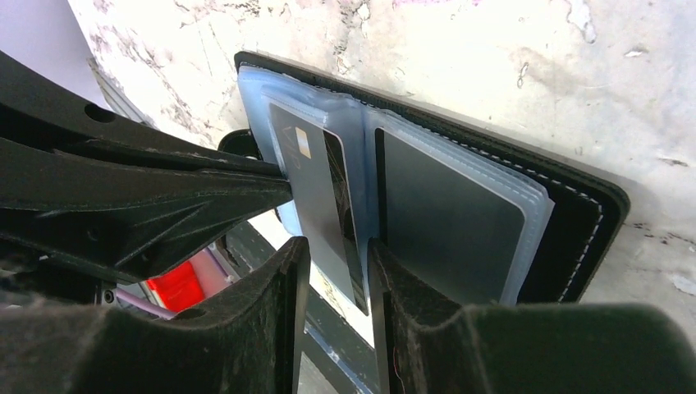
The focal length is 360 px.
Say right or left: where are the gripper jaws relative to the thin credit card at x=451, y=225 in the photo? Left
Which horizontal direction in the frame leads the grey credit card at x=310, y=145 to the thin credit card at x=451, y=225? Right
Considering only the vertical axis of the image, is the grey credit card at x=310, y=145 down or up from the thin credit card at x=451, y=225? Up
